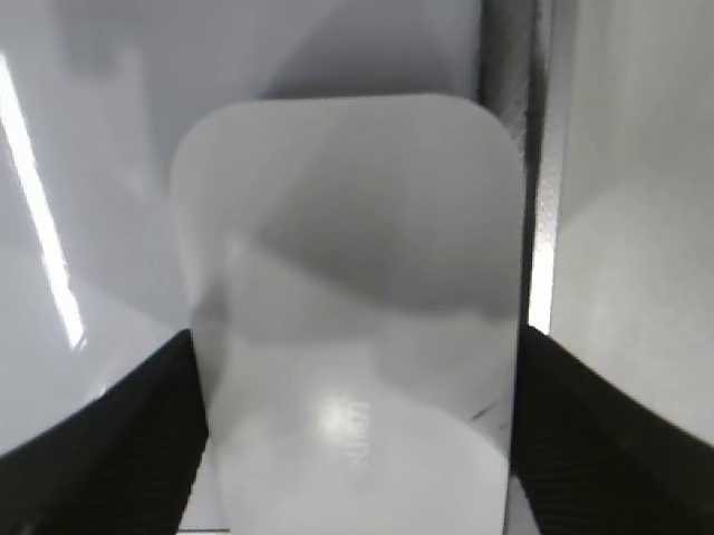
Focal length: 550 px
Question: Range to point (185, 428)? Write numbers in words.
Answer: Ten centimetres

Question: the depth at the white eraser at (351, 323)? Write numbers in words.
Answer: Ten centimetres

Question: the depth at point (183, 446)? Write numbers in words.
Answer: Ten centimetres

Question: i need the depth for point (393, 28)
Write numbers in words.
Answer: Eleven centimetres

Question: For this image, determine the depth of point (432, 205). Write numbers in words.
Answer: Ten centimetres

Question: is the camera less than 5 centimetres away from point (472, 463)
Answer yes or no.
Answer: No

